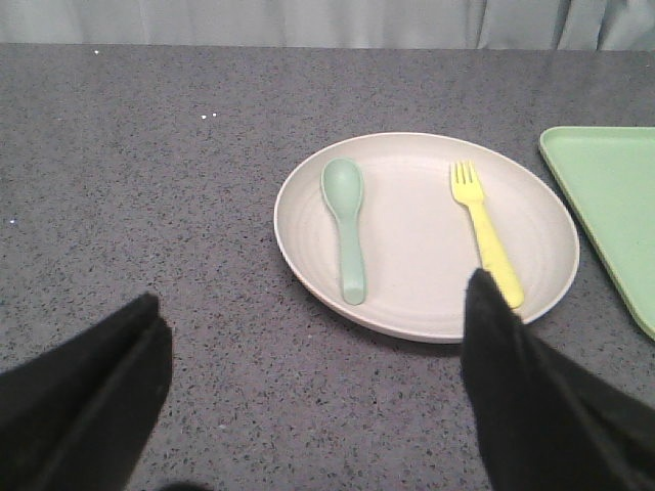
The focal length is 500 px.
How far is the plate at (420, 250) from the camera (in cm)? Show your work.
True size: about 22.0 cm
Edges: (276, 237), (577, 237)
Apparent size = 577 - 276 = 301 px
Distance from the camera = focal length * true size / apparent size = 500 * 22.0 / 301 = 36.5 cm
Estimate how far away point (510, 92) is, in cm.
59.4
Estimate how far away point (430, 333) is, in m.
0.31
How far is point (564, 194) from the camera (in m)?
0.45
